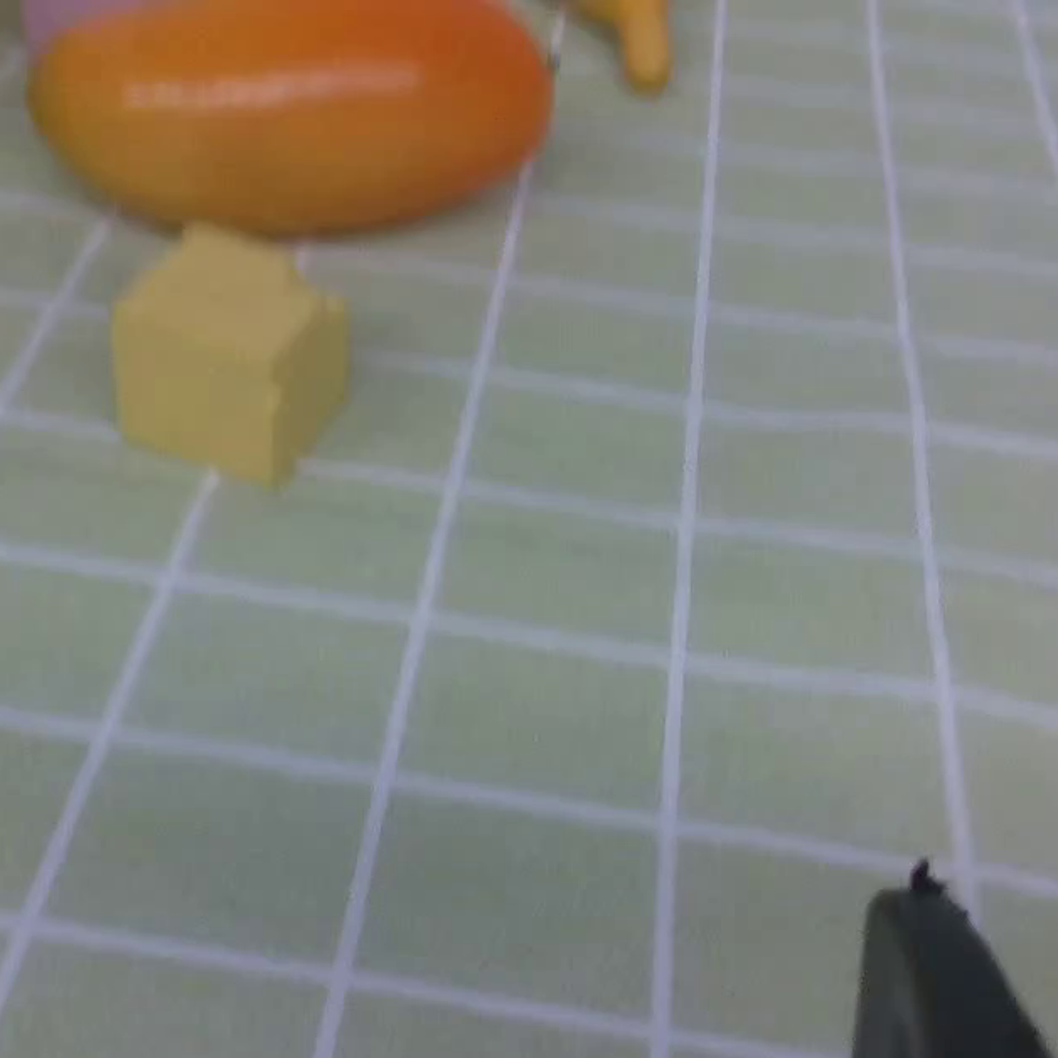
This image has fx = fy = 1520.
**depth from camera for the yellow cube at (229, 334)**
28.7 cm.

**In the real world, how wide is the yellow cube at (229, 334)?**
5.1 cm.

